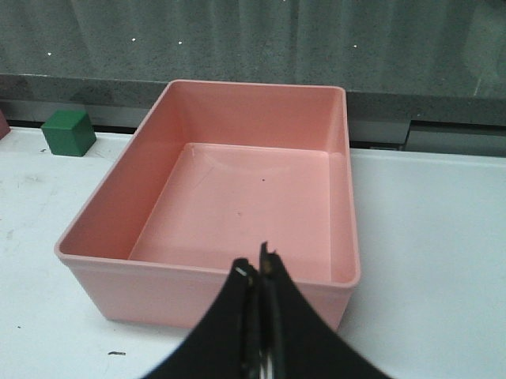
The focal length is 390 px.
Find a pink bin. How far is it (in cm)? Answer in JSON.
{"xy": [198, 277], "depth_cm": 30.0}
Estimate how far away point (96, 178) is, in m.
0.544
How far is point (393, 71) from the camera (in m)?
0.569
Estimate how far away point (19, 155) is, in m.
0.590
